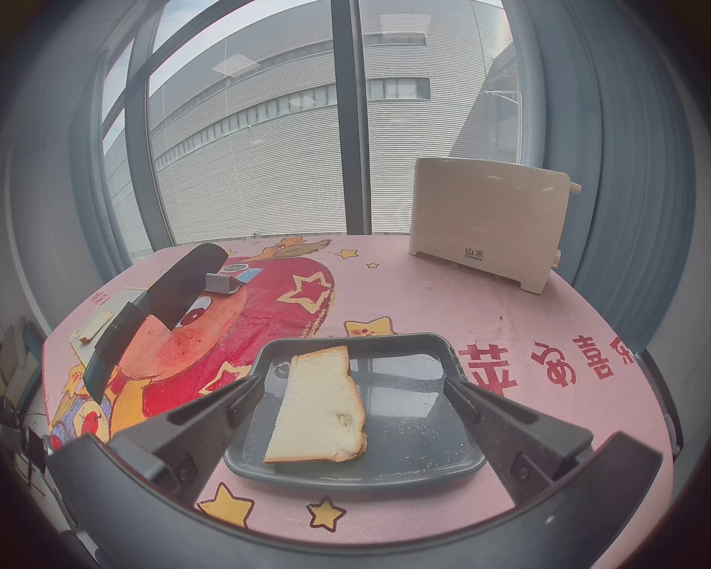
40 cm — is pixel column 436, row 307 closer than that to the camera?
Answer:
yes
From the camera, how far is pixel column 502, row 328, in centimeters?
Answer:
Maybe 16.2 cm.
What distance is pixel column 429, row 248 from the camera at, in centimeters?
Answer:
29.0 cm, roughly.
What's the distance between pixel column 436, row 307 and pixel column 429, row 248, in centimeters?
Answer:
About 12.7 cm.
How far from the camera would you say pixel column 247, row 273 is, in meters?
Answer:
Its depth is about 0.293 m.
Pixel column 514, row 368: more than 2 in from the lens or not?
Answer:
yes
